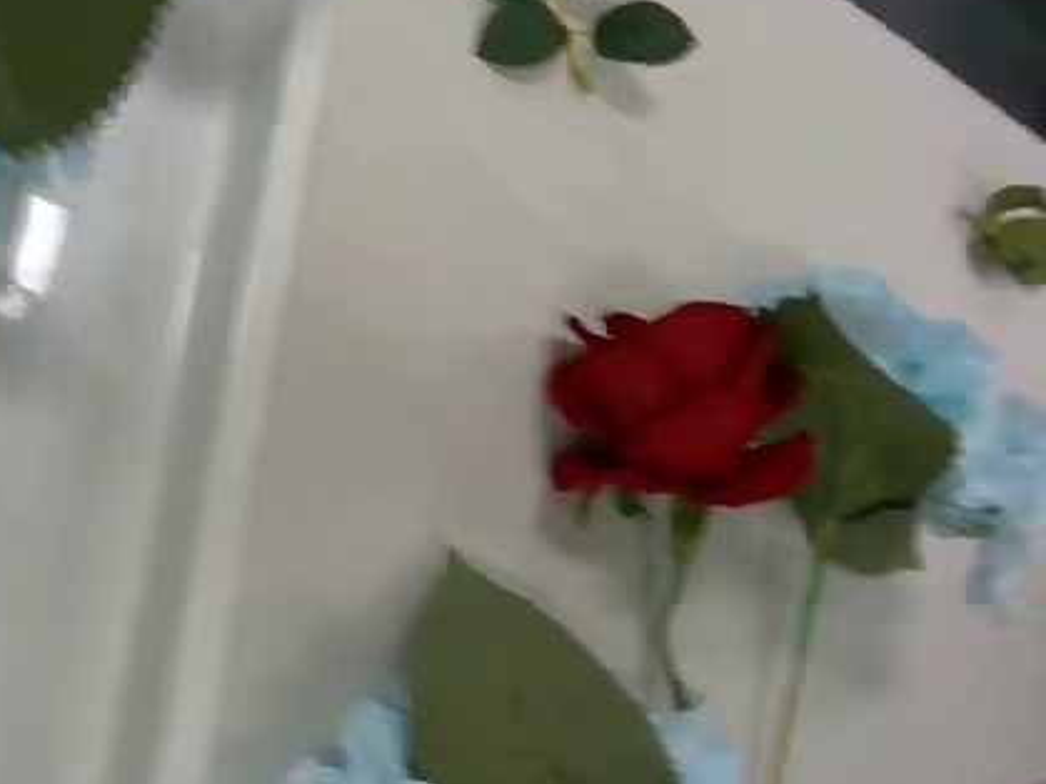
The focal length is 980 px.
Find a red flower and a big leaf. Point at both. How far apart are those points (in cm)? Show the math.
Red flower: pixel (695, 403), depth: about 32.7 cm
Big leaf: pixel (503, 707), depth: about 29.5 cm
Gap in the image plane: about 11.4 cm
Depth gap = 32.7 - 29.5 = 3.2 cm
Total distance = sqrt(gap in the image plane^2 + depth gap^2) = sqrt(11.4^2 + 3.2^2) = 11.8 cm
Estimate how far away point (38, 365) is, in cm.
26.2
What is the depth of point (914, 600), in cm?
48.1
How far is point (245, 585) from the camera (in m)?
0.290
